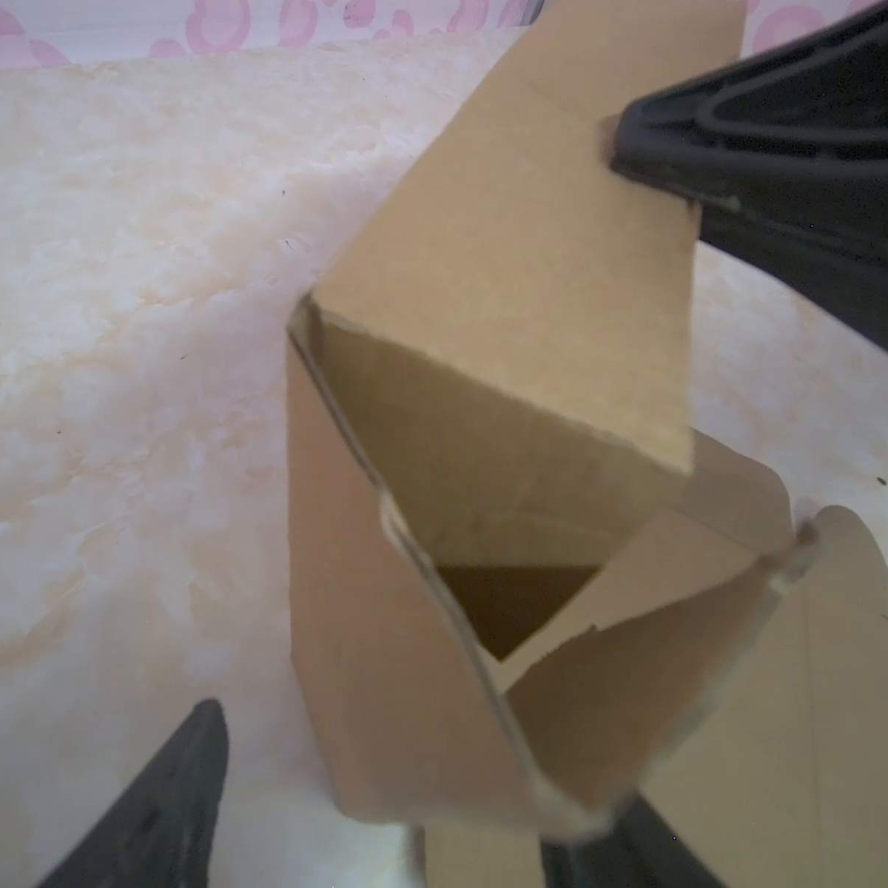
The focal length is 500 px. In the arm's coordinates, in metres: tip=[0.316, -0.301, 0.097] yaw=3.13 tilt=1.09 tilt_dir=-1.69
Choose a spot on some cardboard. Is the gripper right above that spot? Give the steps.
Cardboard: at (792, 790)
Spot straight below the gripper: (319, 769)
Offset right in the picture ≈ 0.185 m
Offset up in the picture ≈ -0.007 m
Picture right, in the arm's axes = (cos(yaw), sin(yaw)) = (cos(3.13), sin(3.13)) = (-1.000, 0.012)
Picture up, in the arm's axes = (-sin(yaw), cos(yaw)) = (-0.012, -1.000)
Move = offset right × picture right + offset up × picture up = 0.185 × (-1.000, 0.012) + (-0.007) × (-0.012, -1.000) = (-0.185, 0.009) m
Target = tip + move = (0.316, -0.301) + (-0.185, 0.009) = (0.131, -0.292) m
Distance to move = √((-0.185)² + 0.009²) = 0.185 m
Lined up (within 0.02 m)? 0.185 ≥ 0.02, so no
